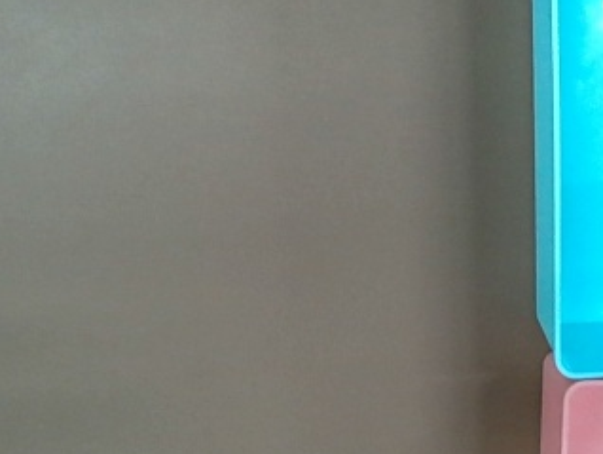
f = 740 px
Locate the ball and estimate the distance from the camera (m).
Not in frame
Give the pixel coordinates of the blue bin.
column 552, row 160
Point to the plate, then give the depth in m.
No plate in this image
how far between the surface at column 179, row 183 and the surface at column 124, row 401
(Unit: m) Roughly is fine. Just the number.
0.19
